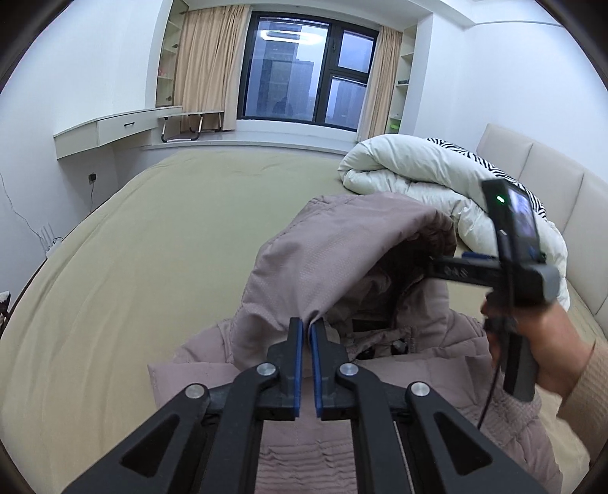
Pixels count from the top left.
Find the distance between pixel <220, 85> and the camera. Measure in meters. It's 1.97 m away.
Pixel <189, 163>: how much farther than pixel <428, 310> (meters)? Estimated 0.67 m.
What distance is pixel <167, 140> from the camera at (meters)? Around 1.77 m.
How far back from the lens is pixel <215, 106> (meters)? Pixel <215, 106> sits about 2.11 m away.
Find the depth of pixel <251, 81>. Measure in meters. 2.14 m or so.
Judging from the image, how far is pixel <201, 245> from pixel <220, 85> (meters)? Roughly 2.65 m.
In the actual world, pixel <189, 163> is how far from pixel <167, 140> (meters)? Roughly 1.44 m in a straight line.
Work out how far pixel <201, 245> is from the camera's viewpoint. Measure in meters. Looks like 0.42 m.
